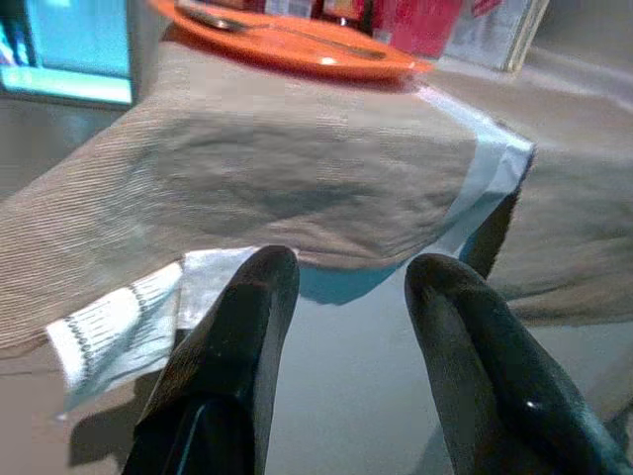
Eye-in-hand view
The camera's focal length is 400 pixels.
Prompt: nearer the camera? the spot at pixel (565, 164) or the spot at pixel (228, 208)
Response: spot at pixel (228, 208)

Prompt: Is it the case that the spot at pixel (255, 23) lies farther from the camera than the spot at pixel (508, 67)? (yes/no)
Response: No.

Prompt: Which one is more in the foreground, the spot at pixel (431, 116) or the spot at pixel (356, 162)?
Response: spot at pixel (356, 162)

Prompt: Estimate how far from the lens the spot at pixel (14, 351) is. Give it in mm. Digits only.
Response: 181

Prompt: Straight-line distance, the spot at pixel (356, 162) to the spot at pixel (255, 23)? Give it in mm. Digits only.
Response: 244

